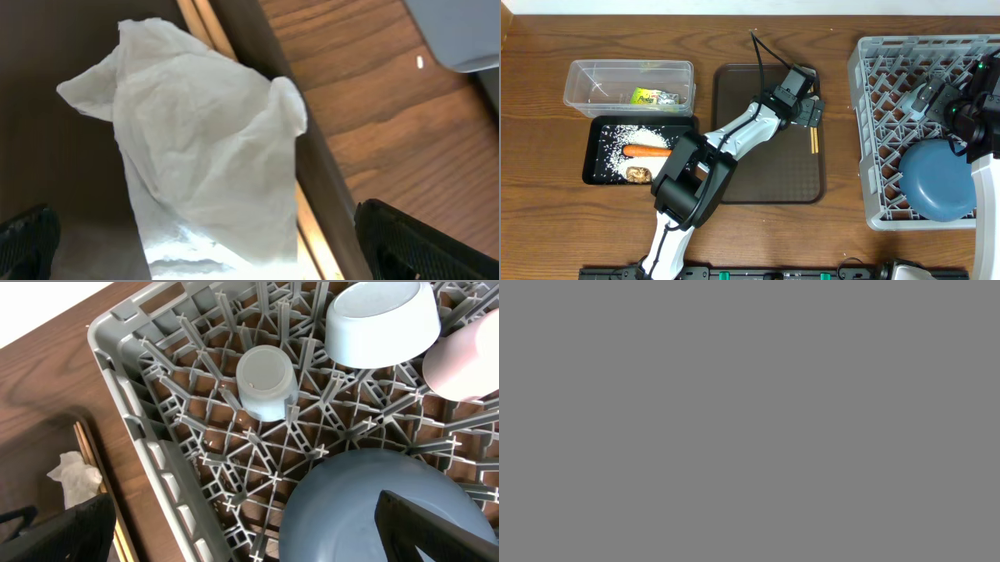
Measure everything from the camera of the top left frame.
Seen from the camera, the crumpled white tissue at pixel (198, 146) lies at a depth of 111 mm.
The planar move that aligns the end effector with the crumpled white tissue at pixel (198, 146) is 3 mm to the left and 11 mm up.
